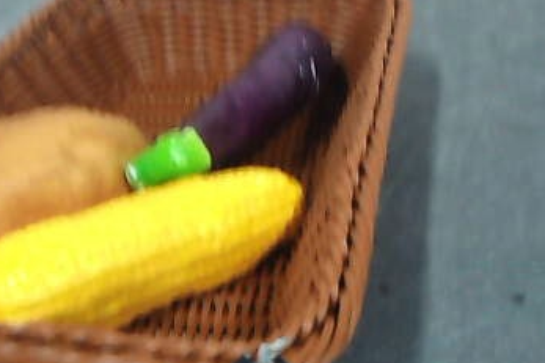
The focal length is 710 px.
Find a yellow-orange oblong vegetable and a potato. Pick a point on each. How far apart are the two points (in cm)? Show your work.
Yellow-orange oblong vegetable: pixel (107, 263), depth ≈ 23.8 cm
Potato: pixel (41, 164), depth ≈ 25.5 cm
Gap in the image plane ≈ 4.4 cm
Depth gap = 25.5 - 23.8 = 1.7 cm
Straight-line distance = sqrt(gap in the image plane^2 + depth gap^2) = sqrt(4.4^2 + 1.7^2) = 4.7 cm
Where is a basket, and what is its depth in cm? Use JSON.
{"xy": [138, 46], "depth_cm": 41.4}
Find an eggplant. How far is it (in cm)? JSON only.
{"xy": [292, 69], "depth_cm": 33.2}
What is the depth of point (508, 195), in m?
0.33
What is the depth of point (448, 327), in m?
0.27
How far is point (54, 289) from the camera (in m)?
0.23
